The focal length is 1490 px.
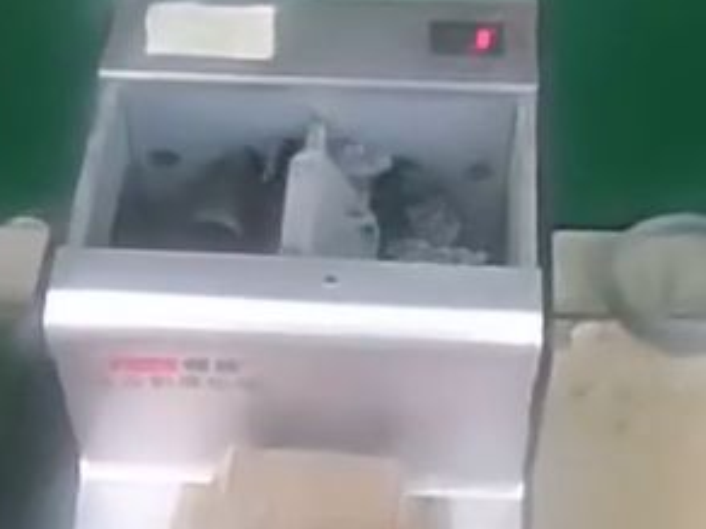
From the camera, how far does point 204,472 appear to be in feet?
1.298

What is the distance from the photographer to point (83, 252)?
365mm

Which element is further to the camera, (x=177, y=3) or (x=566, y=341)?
(x=566, y=341)

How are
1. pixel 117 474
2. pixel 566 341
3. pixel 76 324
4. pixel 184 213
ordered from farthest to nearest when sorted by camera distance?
1. pixel 566 341
2. pixel 184 213
3. pixel 117 474
4. pixel 76 324

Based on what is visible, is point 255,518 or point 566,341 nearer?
point 255,518

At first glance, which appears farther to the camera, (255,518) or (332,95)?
(332,95)

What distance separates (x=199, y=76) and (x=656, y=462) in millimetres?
203

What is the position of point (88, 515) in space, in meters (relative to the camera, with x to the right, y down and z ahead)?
(-0.070, 0.066, 0.394)

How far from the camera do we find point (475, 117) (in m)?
0.408

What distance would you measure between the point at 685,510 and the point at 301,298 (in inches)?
7.49

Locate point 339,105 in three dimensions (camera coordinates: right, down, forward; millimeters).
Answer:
(-4, -44, 412)

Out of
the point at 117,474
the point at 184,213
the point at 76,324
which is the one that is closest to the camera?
the point at 76,324

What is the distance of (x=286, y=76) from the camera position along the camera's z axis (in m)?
0.405

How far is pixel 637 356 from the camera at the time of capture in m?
0.510

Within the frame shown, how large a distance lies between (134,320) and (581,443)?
0.628 ft

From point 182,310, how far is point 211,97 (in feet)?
0.256

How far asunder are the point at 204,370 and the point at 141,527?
0.053 metres

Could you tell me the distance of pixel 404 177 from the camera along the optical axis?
1.468ft

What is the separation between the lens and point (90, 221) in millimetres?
386

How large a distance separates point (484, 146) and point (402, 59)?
33 mm

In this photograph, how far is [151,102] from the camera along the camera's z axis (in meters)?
0.413

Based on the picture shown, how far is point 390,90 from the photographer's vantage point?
40.7cm

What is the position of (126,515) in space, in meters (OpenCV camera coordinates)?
(-0.059, 0.066, 0.392)
